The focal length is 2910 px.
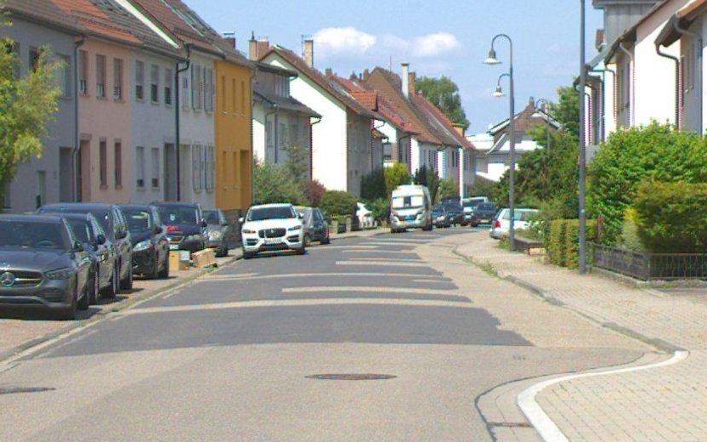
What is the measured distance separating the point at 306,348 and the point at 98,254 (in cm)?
1206

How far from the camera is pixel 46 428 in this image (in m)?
20.3

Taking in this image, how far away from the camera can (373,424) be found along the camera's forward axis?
20.3 meters

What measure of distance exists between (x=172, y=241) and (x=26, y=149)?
10.4m

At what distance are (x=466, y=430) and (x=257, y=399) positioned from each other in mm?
3405

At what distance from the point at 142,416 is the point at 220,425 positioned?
3.01 feet

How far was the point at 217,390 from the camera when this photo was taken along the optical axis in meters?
23.9

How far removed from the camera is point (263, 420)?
20947mm

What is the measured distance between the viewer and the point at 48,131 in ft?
238

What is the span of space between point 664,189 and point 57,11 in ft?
69.9

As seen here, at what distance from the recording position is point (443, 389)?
24.1 m

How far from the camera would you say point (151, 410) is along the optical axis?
21.8m

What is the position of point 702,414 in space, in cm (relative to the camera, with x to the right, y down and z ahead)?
(250, 138, 2083)

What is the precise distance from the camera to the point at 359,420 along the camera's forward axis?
68.8 feet

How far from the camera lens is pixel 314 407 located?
22.0m

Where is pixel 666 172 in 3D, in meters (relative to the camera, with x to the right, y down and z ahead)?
(6.69, -1.04, 62.04)

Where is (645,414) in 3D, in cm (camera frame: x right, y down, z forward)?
(211, 139, 2104)

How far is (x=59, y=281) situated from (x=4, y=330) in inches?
173
